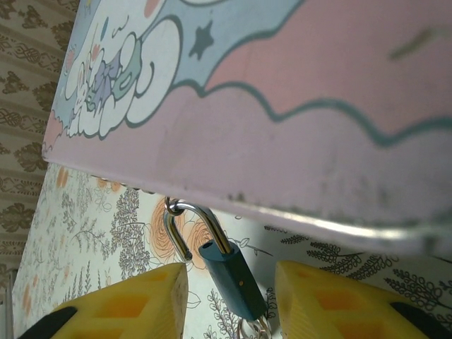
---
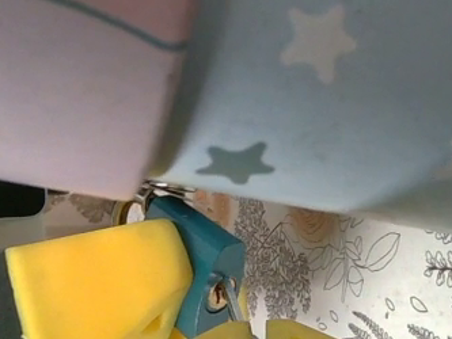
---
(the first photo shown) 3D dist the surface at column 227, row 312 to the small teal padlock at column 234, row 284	40 millimeters
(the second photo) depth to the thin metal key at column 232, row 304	117 millimeters
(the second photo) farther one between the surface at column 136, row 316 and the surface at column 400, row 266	the surface at column 400, row 266
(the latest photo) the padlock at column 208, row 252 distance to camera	107 millimeters
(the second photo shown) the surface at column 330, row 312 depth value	193 millimeters
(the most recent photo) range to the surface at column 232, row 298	116 millimeters
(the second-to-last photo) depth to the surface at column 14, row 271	625 millimeters
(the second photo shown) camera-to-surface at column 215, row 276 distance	108 millimeters
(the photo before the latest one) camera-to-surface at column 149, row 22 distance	60 millimeters
